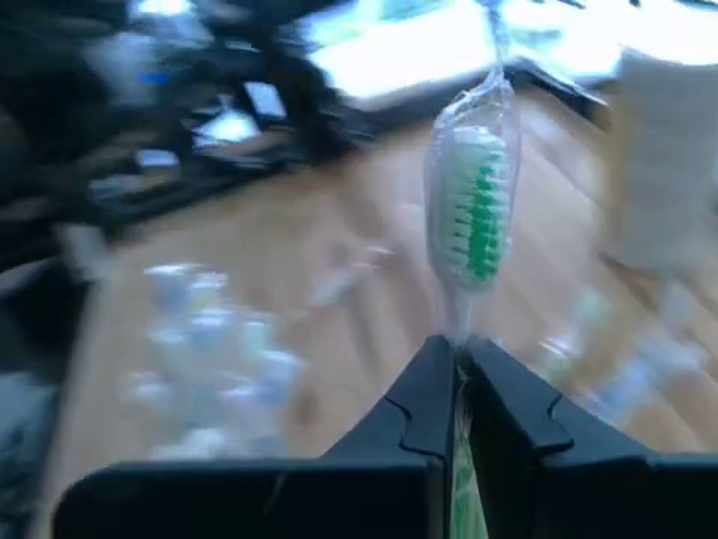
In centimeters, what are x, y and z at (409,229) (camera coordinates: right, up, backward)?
(6.2, 4.8, -57.7)

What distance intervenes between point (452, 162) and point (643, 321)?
39.1 cm

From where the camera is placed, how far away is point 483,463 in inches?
3.17

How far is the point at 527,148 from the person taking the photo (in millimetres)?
627

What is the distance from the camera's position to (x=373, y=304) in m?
0.509

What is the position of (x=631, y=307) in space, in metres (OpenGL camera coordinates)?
(0.250, -0.035, -0.415)

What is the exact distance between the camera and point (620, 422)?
34.8 cm

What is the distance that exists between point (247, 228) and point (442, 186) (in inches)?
23.29

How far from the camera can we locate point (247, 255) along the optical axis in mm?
624

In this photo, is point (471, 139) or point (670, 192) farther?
point (670, 192)

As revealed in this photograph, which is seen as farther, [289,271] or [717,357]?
[289,271]

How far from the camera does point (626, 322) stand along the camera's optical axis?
15.98 inches

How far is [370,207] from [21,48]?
384 millimetres

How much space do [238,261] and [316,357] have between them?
20.1cm

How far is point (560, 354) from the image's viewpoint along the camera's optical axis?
0.405m

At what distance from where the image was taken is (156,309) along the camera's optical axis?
1.968ft

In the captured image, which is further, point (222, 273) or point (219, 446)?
point (222, 273)
